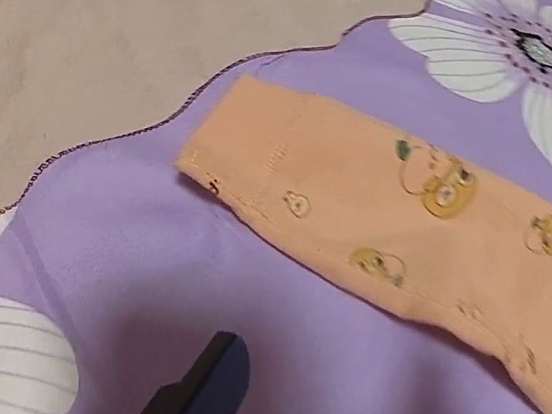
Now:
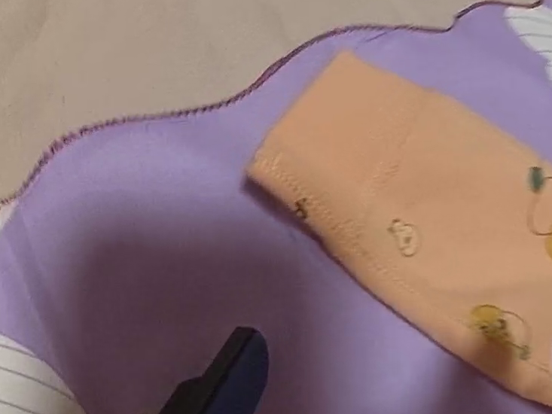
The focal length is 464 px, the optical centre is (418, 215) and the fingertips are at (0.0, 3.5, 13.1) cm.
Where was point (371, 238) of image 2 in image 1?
[269, 205]
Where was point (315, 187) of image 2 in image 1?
[223, 171]
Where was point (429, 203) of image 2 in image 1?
[314, 176]
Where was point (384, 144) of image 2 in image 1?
[275, 136]
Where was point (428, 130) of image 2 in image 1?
[308, 122]
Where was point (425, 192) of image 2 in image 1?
[310, 168]
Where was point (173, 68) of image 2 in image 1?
[122, 102]
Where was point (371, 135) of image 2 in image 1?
[265, 131]
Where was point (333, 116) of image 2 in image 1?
[235, 121]
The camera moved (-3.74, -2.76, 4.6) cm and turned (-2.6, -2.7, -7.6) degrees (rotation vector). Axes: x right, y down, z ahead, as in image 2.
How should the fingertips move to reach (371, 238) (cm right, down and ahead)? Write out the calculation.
In image 1: (269, 205)
Lens distortion: too large to triangulate
Depth by eye ≈ 14.6 cm
Right of the camera = (x − centre x) × depth ÷ focal length = (371 − 418) × 14.6 ÷ 464 = -1.5 cm
Down from the camera = (y − centre y) × depth ÷ focal length = (238 − 215) × 14.6 ÷ 464 = 0.7 cm
From the fingertips = (right, down, depth) − fingertips = (-1.5, 0.7, 14.6) − (0.0, 3.5, 13.1) = (-1.5, -2.8, 1.5) cm
Between the fingers? no
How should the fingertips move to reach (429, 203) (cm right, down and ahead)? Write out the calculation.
In image 1: (314, 176)
Lens distortion: small
With the camera's turn undone = (314, 176) rotated by (2.6, 2.7, 7.6) degrees = (344, 143)
Parallax in x = 344 − 429 = -85 px
Pixels from centre = 344 − 418 = -74 px
Depth = (focal length × move right − pixels from centre × move ahead) ÷ parallax = (464 × (-3.74) − (-74) × 4.6) ÷ (-85) = (-1735.36 − (-340.4)) ÷ (-85) = -1394.96 ÷ (-85) = 16.4 cm
Right of the camera = (x − centre x) × depth ÷ focal length = (429 − 418) × 16.4 ÷ 464 = 0.4 cm
Down from the camera = (y − centre y) × depth ÷ focal length = (203 − 215) × 16.4 ÷ 464 = -0.4 cm
From the fingertips = (right, down, depth) − fingertips = (0.4, -0.4, 16.4) − (0.0, 3.5, 13.1) = (0.4, -3.9, 3.3) cm
Between the fingers? no
